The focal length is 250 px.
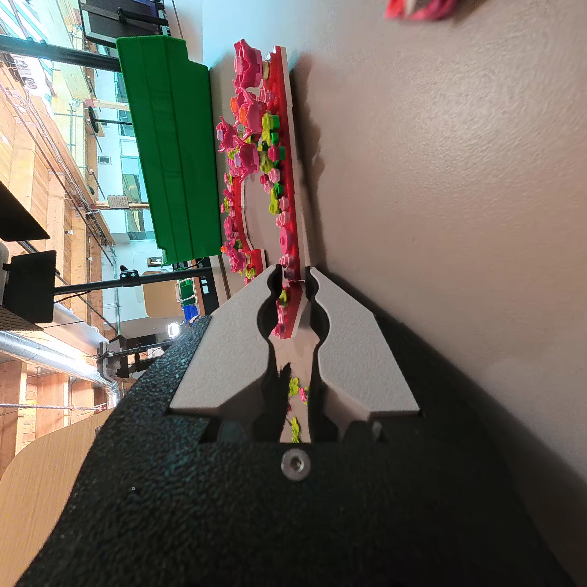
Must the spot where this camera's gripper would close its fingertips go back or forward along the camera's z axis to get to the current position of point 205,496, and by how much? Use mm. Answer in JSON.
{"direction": "back", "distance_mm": 107}

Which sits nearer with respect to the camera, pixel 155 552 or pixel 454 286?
pixel 155 552

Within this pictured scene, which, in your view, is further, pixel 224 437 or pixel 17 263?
pixel 17 263

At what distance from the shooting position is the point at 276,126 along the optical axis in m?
0.127

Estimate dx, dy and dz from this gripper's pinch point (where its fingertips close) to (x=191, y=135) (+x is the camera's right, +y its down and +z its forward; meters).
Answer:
(-0.146, -0.210, 0.199)

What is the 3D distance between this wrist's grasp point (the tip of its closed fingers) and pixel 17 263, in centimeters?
68.0

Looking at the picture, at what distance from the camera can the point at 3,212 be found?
18.09 inches

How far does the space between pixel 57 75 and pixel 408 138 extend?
7.840 metres

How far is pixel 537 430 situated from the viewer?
0.061m

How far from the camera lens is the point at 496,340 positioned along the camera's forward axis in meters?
0.066

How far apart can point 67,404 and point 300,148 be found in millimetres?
6107

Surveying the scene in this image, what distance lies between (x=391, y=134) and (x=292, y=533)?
112 millimetres

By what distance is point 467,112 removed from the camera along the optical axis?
0.065 m

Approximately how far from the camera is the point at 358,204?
10.7cm

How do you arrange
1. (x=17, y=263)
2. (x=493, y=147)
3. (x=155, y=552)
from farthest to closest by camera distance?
(x=17, y=263)
(x=493, y=147)
(x=155, y=552)

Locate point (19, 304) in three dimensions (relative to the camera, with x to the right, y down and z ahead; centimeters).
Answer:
(-53.3, 2.1, 47.9)

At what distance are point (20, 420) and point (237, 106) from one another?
504.6cm

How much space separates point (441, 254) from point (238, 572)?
0.283 ft

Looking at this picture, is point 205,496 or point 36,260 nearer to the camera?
point 205,496

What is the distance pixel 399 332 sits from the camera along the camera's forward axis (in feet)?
0.288

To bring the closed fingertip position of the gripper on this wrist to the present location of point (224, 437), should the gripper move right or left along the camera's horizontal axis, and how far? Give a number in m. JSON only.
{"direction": "left", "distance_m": 0.016}

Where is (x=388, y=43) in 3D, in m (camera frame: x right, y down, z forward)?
(0.032, -0.084, 0.083)

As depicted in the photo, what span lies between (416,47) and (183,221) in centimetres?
38.6

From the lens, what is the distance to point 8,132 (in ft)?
14.725

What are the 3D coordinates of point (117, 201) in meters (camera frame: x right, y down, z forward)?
(-3.422, -1.787, 4.790)

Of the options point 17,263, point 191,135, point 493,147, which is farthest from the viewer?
point 17,263

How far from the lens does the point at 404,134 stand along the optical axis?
0.082m
